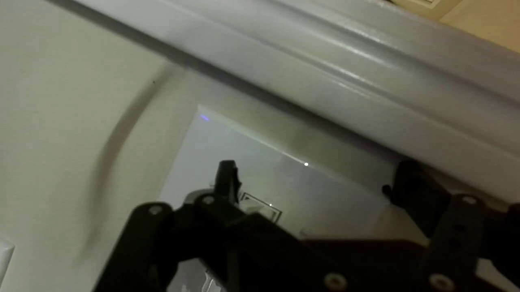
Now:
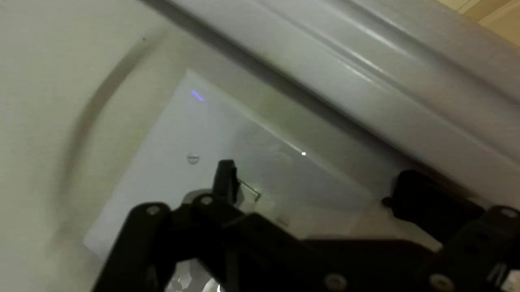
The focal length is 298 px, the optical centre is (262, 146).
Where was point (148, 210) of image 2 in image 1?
on the gripper
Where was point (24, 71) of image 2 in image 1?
[49, 123]
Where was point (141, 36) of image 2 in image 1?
[152, 78]
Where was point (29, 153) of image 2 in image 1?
[62, 197]
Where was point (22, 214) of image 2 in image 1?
[63, 253]
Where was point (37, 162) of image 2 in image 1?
[71, 204]
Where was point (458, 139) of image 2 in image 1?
[452, 139]
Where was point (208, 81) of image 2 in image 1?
[218, 112]
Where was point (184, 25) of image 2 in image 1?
[190, 64]
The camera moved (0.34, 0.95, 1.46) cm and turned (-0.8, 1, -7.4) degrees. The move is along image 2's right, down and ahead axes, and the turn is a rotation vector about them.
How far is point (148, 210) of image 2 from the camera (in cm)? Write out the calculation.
Match in image 1: it moves with the camera, so can't triangulate
Estimated depth ≈ 10.5 cm
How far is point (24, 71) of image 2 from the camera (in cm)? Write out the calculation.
Match in image 1: (49, 123)
Lens distortion: small
With the camera's turn undone = (49, 123) rotated by (0.8, -1, 7.4) degrees = (46, 91)
Parallax in x = 46 - 24 = 22 px
Pixels from centre = 46 - 262 = -216 px
Depth = (focal length × move right - pixels from centre × move ahead) / parallax = (298 × 0.34 - (-216) × 1.46) / 22 = (101.32 - (-315.36)) / 22 = 416.68 / 22 = 18.9 cm
